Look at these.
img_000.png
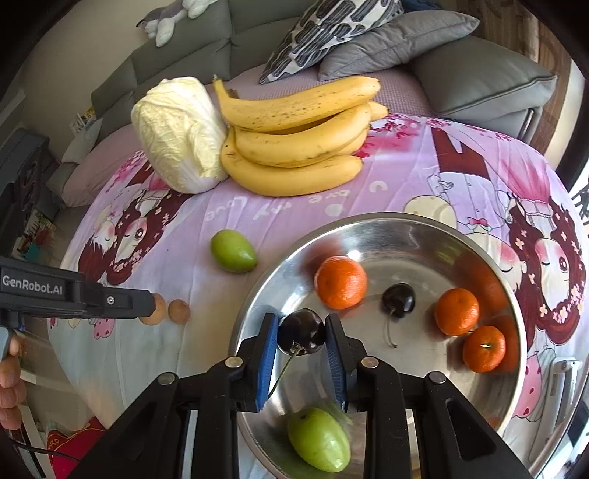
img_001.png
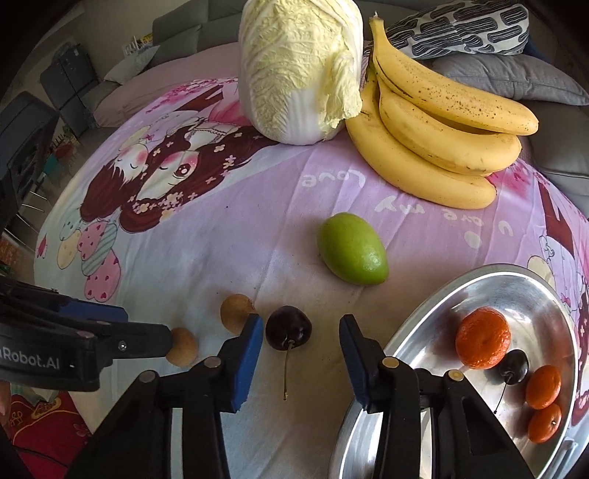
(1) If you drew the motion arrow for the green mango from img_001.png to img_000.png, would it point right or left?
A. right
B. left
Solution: B
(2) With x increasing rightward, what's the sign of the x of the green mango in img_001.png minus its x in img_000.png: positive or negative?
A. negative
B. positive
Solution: B
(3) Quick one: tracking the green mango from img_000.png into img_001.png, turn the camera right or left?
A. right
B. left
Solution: A
